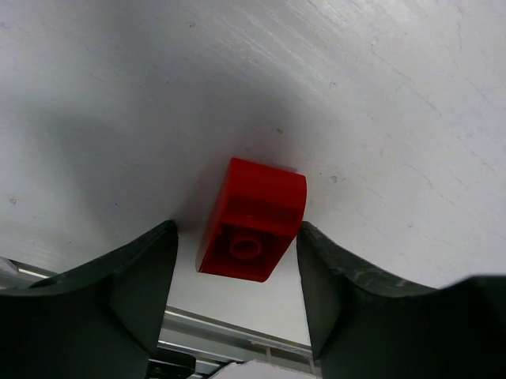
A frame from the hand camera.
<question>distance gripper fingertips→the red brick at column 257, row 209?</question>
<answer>35 mm, roughly.</answer>
